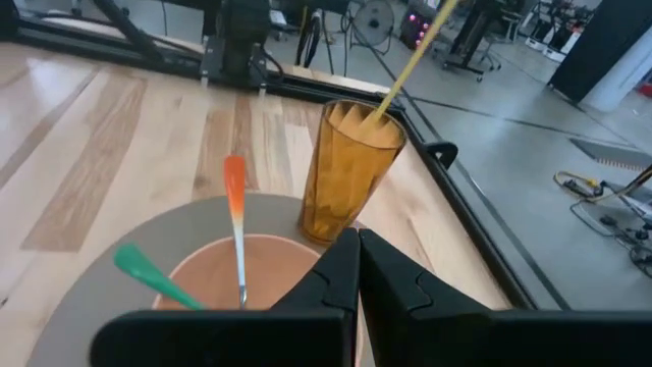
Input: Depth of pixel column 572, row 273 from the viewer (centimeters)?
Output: 220 centimeters
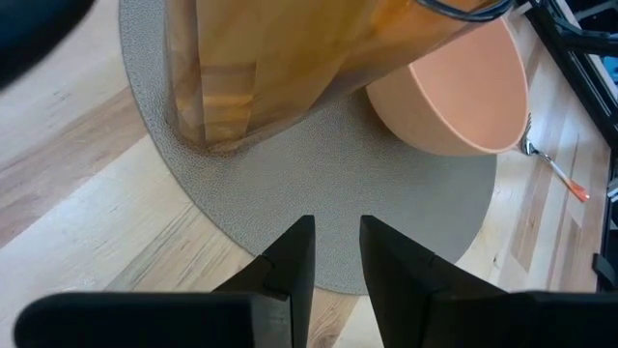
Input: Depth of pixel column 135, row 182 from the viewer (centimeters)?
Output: 17 centimeters
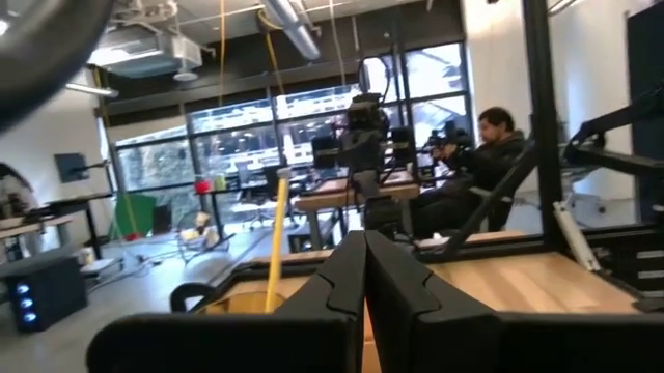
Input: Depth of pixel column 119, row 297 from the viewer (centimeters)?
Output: 305 centimeters
